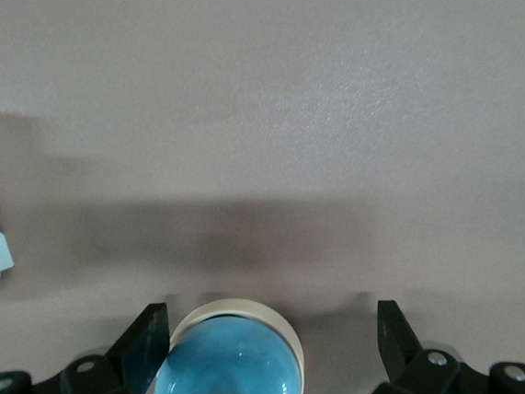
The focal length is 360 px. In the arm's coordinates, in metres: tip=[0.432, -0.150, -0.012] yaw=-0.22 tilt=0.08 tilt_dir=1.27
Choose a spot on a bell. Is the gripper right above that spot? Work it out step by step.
Bell: at (234, 362)
Going straight down, the gripper lands at: (272, 308)
Error right in the picture ≈ -0.013 m
Error up in the picture ≈ -0.007 m
Picture right, in the arm's axes = (cos(yaw), sin(yaw)) = (cos(-0.22), sin(-0.22)) = (0.976, -0.218)
Picture up, in the arm's axes = (-sin(yaw), cos(yaw)) = (0.218, 0.976)
Move = error right × picture right + error up × picture up = -0.013 × (0.976, -0.218) + (-0.007) × (0.218, 0.976) = (-0.014, -0.004) m
Target = tip + move = (0.432, -0.150) + (-0.014, -0.004) = (0.418, -0.154) m
Distance to move = √((-0.014)² + (-0.004)²) = 0.015 m
Lined up (within 0.02 m)? 0.015 < 0.02, so yes
